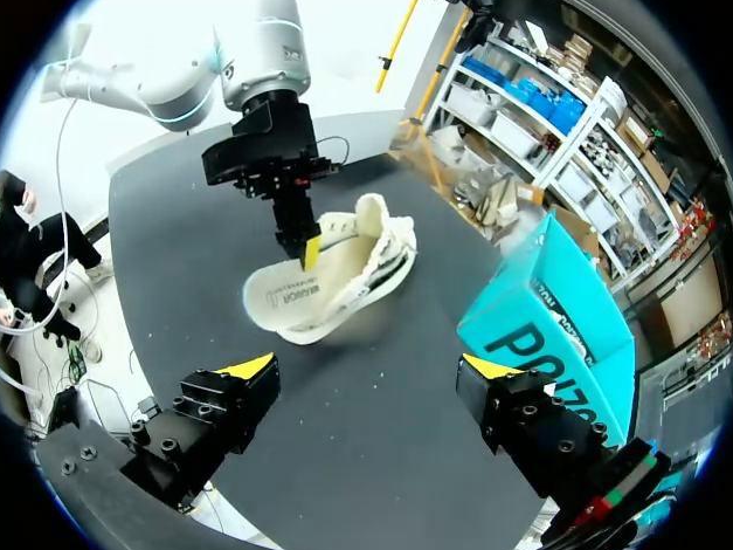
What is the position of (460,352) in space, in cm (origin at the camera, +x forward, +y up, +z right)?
(35.4, -12.2, 14.6)

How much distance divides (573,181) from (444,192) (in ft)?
3.70

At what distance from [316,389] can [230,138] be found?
0.28 m

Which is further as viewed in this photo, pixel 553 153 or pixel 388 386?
pixel 553 153

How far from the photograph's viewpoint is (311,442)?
23.5cm

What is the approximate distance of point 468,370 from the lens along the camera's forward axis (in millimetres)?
101

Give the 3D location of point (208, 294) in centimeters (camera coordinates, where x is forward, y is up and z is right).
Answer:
(29.3, -2.7, -22.0)

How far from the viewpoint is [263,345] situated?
0.929 feet

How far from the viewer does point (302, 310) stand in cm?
26.7

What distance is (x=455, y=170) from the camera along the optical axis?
204.8 centimetres

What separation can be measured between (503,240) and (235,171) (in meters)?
1.72

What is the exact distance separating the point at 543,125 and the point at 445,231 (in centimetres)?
202.5

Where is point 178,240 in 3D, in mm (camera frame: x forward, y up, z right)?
(316, 56, -309)

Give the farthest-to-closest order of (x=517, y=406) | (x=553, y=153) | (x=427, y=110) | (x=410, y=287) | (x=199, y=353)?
1. (x=427, y=110)
2. (x=553, y=153)
3. (x=410, y=287)
4. (x=199, y=353)
5. (x=517, y=406)

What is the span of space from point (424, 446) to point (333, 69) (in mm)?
2017

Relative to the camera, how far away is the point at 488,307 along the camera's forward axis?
1.023ft

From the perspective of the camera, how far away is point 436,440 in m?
0.27

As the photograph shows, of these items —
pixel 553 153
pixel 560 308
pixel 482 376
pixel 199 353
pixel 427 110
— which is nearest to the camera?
pixel 482 376

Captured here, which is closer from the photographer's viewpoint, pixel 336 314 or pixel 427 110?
pixel 336 314

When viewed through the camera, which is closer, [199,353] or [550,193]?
[199,353]

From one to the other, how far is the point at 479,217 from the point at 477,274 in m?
1.39

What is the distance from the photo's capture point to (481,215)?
1625mm

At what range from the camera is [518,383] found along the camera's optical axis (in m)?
0.07
